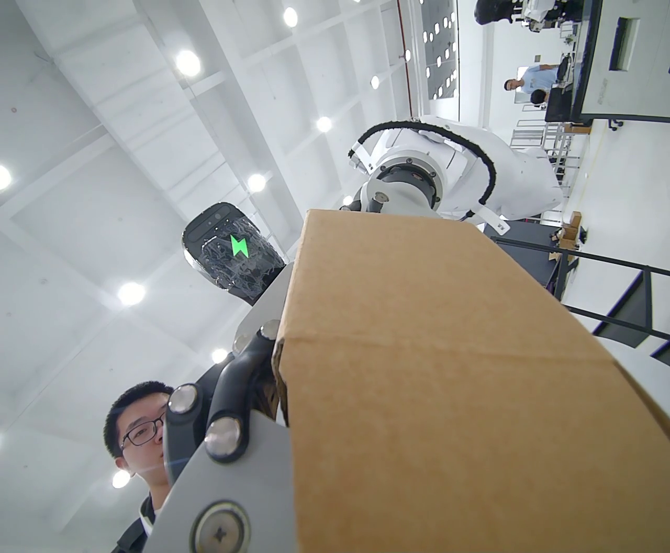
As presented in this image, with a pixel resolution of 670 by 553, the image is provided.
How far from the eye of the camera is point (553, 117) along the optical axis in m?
2.576

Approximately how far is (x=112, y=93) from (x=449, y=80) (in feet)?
19.496

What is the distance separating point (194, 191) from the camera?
298.8cm

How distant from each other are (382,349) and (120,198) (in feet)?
11.413

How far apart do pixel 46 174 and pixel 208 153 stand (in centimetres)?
154.8

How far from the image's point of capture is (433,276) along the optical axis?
0.083 metres

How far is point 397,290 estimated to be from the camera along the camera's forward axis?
77mm

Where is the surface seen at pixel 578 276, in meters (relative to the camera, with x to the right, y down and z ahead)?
(3.054, 0.141, 2.860)

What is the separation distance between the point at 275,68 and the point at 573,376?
4.538 m

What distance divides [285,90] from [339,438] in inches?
177.81

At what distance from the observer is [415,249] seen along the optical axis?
9.6 centimetres

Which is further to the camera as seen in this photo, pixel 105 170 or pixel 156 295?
pixel 156 295

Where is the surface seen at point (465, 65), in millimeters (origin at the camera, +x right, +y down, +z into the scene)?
(2725, -3901, 4687)

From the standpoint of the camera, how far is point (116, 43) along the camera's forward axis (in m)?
2.338

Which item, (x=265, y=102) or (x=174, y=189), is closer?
(x=174, y=189)

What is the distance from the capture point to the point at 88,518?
9.132 feet

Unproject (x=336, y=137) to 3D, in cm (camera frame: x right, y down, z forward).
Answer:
(17.2, -224.8, 444.8)

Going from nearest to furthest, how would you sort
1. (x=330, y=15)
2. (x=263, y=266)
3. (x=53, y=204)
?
(x=263, y=266), (x=53, y=204), (x=330, y=15)

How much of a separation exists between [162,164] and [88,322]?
187.7cm

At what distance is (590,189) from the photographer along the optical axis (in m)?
3.082

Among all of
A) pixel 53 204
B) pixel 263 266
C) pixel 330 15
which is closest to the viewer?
pixel 263 266

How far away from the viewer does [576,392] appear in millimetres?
52

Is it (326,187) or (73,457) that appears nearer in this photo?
(73,457)
